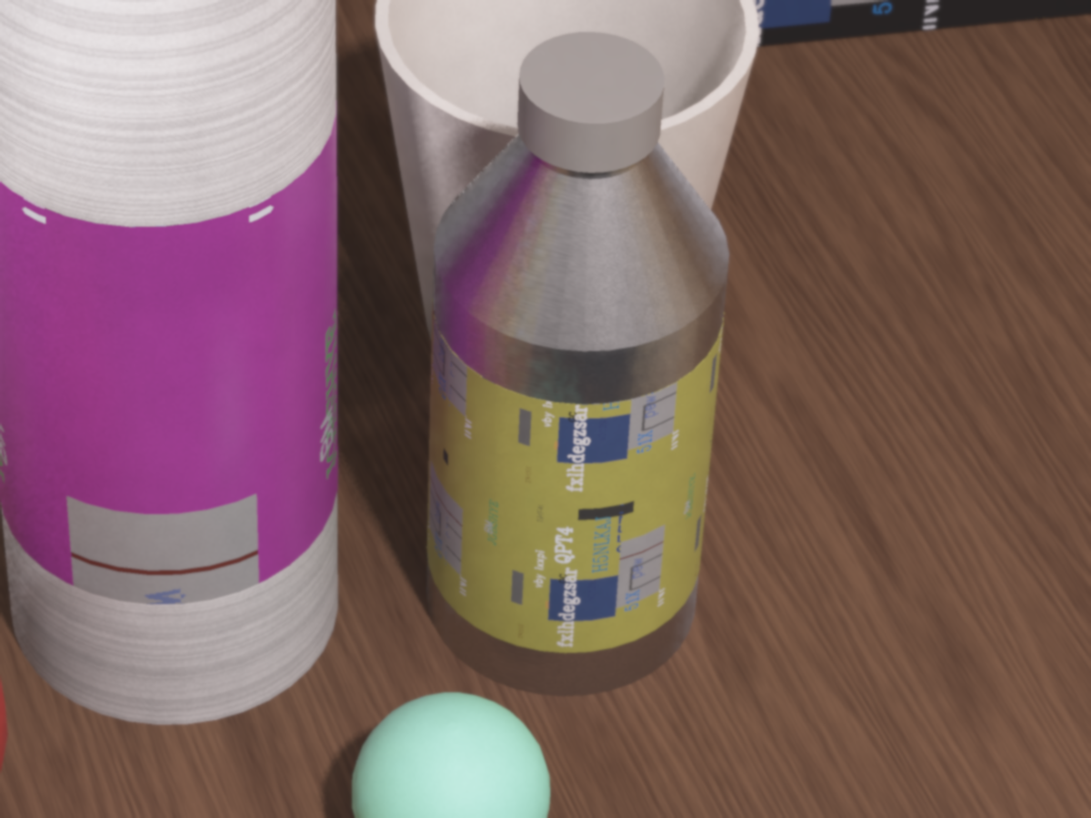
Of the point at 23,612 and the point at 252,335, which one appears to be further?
the point at 23,612

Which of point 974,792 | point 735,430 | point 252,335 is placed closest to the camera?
point 252,335

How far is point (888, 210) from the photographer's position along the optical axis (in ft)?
3.159

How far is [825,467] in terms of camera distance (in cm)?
89.3

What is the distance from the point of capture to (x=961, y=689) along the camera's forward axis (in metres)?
0.843

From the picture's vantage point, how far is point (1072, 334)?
931mm

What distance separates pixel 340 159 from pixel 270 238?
23.4 centimetres

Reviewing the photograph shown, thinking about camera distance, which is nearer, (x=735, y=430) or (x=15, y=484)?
(x=15, y=484)

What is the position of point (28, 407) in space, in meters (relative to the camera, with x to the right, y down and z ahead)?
(-0.109, 0.000, 0.770)

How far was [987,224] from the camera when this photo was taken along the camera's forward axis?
960 mm

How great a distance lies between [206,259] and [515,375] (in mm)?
77

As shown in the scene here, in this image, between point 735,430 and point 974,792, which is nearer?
point 974,792

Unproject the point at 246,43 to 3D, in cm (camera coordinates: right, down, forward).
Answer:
(-5.7, -7.0, 70.1)

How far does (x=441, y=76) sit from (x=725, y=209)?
0.099m

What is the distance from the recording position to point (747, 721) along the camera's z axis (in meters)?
0.833

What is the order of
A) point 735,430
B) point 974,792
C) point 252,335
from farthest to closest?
point 735,430
point 974,792
point 252,335

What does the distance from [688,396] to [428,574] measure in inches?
3.72

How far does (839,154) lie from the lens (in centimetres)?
97.9

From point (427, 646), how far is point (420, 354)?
99 millimetres

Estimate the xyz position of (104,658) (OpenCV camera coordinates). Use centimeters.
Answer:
(-9.8, 5.6, 81.4)

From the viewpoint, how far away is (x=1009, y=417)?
2.979 ft

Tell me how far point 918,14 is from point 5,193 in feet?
1.179

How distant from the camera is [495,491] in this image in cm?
79.7
